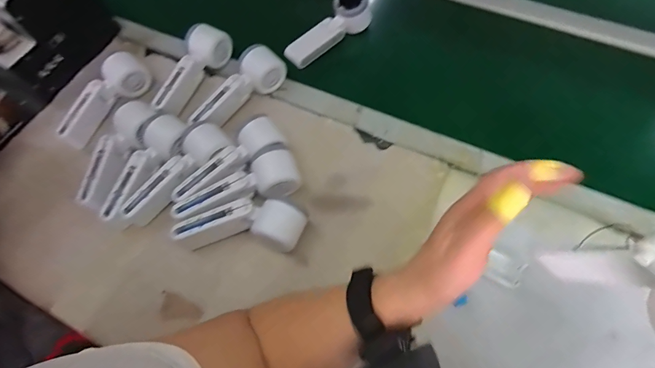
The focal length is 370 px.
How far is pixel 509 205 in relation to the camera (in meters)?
0.24

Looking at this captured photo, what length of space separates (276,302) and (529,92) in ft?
2.52

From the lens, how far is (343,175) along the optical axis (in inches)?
20.39

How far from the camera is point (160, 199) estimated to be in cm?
48.1

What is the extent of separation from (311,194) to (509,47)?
23.63 inches

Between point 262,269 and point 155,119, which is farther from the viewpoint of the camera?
point 155,119

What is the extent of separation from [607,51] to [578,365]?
2.123 ft

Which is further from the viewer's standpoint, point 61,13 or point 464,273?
point 61,13

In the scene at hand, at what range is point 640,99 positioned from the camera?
75.5 cm

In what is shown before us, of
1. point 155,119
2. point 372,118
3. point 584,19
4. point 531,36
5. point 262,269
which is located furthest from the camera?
point 531,36

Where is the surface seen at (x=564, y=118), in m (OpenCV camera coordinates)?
(0.534, -0.147, 0.836)

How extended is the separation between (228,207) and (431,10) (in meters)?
0.60

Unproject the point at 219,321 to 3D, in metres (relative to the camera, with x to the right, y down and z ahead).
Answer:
(-0.105, 0.133, 0.360)

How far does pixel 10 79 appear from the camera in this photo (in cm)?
53.8

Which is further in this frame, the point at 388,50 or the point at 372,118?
the point at 388,50

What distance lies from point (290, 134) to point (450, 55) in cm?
48.8

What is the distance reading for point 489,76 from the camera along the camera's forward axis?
844mm

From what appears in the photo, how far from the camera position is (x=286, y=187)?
49.7cm

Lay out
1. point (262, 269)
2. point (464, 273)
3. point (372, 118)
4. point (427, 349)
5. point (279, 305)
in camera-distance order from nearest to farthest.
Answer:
point (464, 273) → point (427, 349) → point (279, 305) → point (262, 269) → point (372, 118)

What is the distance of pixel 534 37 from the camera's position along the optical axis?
30.64 inches

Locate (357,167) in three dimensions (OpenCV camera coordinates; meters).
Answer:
(0.043, -0.023, 0.525)

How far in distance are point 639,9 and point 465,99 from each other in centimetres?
40.7

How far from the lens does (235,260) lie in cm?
47.0
